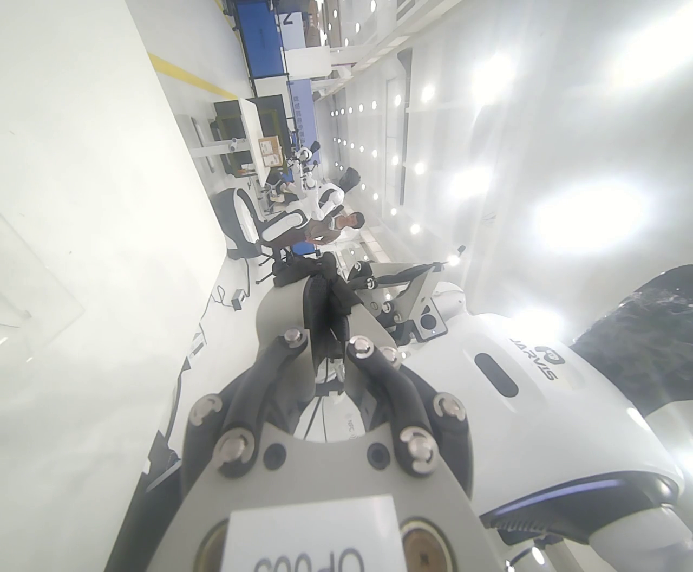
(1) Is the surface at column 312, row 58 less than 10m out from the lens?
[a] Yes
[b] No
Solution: [a] Yes
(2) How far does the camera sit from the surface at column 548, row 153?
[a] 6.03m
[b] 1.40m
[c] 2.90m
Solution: [c] 2.90m
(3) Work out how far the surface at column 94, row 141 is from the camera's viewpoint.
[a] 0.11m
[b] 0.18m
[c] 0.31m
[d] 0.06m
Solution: [c] 0.31m
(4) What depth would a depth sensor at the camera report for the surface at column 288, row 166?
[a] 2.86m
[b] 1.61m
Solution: [a] 2.86m
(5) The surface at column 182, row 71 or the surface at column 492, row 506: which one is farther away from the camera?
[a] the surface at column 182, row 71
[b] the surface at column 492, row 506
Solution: [a] the surface at column 182, row 71
